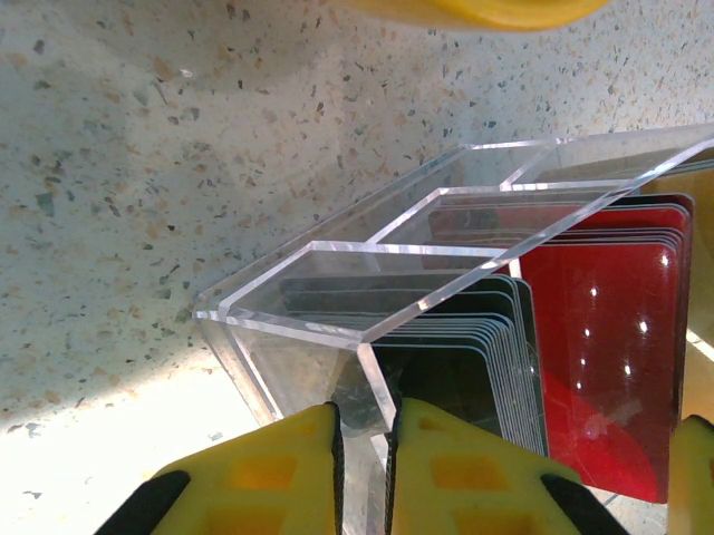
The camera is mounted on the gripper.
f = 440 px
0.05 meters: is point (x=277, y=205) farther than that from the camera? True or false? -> True
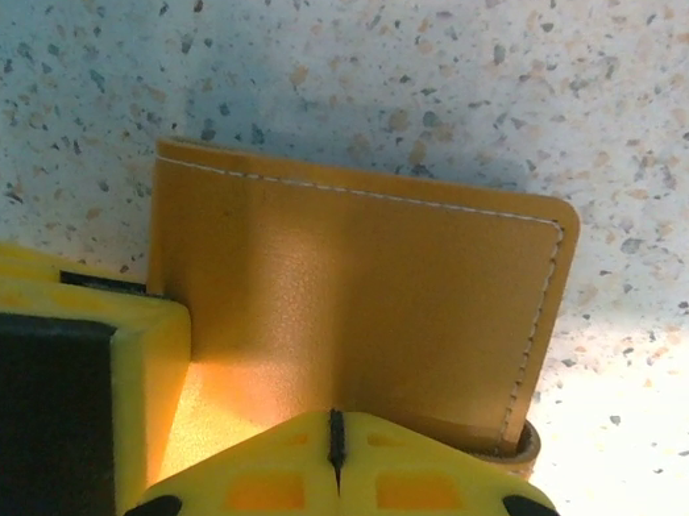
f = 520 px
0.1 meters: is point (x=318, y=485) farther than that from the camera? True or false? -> False
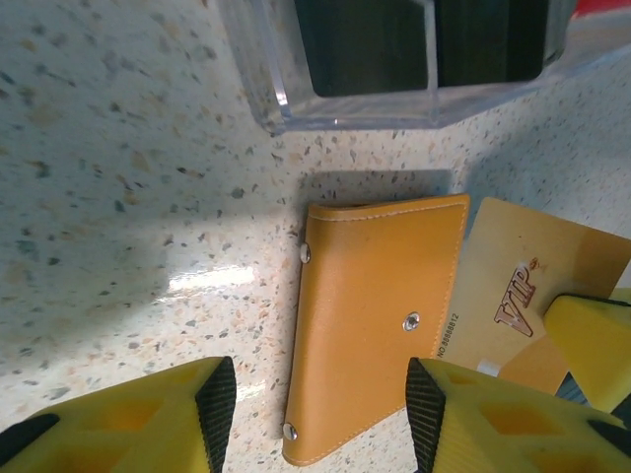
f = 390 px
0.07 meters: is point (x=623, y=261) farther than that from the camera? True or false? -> True
